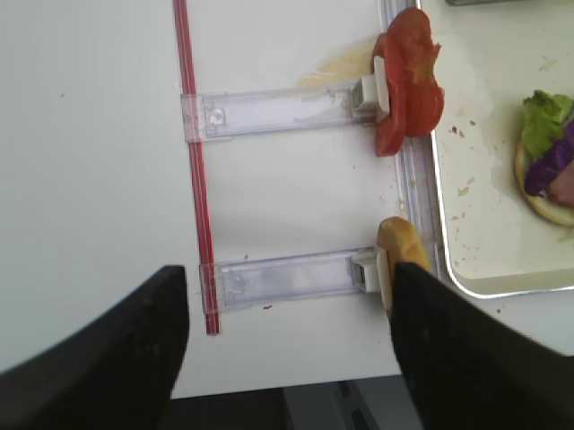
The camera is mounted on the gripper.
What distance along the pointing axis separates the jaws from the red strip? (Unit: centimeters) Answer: It's 22.7 centimeters.
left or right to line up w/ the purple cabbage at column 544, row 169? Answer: Right, as far as I can tell.
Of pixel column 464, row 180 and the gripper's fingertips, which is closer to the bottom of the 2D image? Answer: The gripper's fingertips are nearer the bottom of the 2D image than pixel column 464, row 180.
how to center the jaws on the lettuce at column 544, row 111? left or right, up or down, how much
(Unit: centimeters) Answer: Just 18.0 centimeters right and 1.1 centimeters up.
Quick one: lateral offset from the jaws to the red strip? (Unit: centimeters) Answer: 6.9 centimeters left.
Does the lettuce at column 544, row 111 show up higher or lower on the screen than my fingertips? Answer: In the picture, the lettuce at column 544, row 111 appears higher than the fingertips.
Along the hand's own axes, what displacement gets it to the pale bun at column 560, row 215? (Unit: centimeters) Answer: The gripper should go 21.2 centimeters right, 6.9 centimeters down and 20.8 centimeters forward.
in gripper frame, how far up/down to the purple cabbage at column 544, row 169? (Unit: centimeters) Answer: Go 3.2 centimeters down.
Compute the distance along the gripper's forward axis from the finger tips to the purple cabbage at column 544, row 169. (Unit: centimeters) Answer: About 20.7 centimeters.
